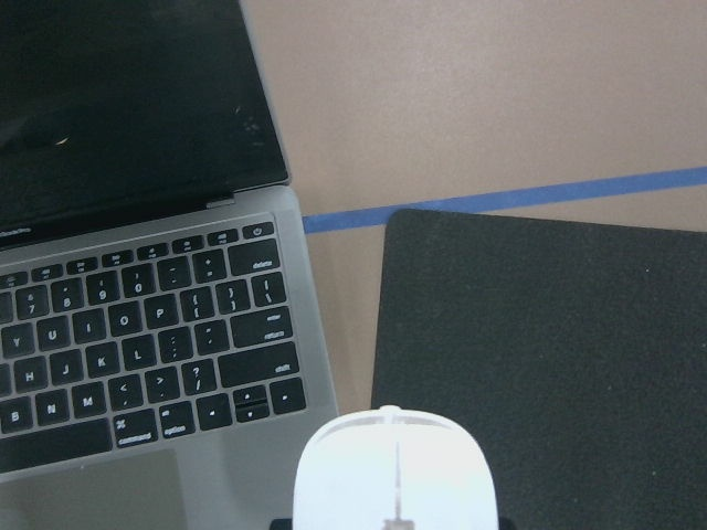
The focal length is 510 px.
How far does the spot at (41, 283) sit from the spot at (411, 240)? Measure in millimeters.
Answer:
Looks like 202 mm.
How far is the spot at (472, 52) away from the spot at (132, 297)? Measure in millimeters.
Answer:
Looks like 237 mm.
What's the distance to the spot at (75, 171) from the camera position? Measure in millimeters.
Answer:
It's roughly 249 mm from the lens.
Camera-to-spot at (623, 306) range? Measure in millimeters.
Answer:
About 281 mm.
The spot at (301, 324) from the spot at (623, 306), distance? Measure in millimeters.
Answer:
Best guess: 176 mm.
